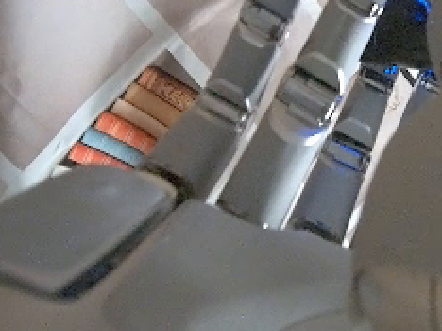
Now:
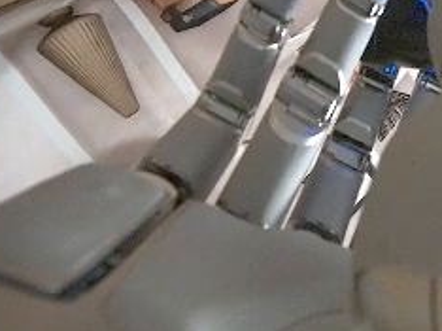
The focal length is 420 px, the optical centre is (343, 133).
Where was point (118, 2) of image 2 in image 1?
out of view
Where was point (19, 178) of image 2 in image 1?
[73, 17]
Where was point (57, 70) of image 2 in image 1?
out of view
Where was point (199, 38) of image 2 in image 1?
out of view
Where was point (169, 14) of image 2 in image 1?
out of view
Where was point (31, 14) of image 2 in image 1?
out of view
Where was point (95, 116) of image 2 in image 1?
out of view
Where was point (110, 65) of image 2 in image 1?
out of view
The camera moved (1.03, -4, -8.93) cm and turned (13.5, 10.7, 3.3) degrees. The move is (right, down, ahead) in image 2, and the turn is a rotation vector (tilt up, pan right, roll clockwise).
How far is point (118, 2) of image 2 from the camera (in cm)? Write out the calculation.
Match in image 1: out of view, so can't triangulate
Depth ≈ 52.8 cm
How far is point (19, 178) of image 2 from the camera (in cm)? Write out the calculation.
Match in image 1: (73, 17)
Lens distortion: small, but non-square pixels can throw off triangulation
Depth ≈ 45.8 cm
